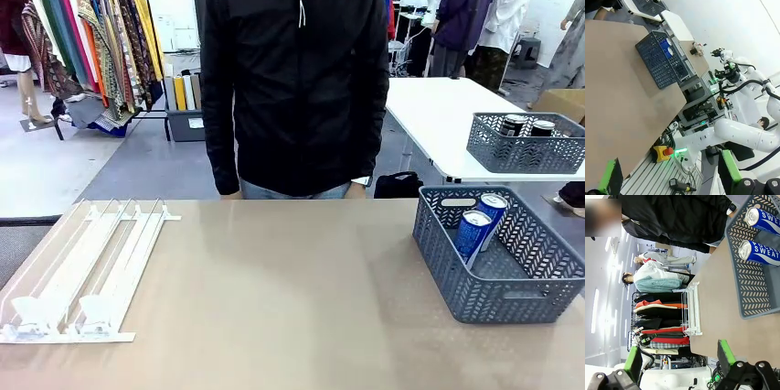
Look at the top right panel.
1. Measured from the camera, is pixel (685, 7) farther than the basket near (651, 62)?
yep
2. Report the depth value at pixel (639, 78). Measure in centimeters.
approx. 83.2 cm
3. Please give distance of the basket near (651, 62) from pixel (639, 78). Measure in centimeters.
approx. 13.8 cm
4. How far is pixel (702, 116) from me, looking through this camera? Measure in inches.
approx. 126.6 in
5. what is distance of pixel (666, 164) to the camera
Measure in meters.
approx. 0.956 m
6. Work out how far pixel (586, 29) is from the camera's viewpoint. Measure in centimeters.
approx. 62.5 cm
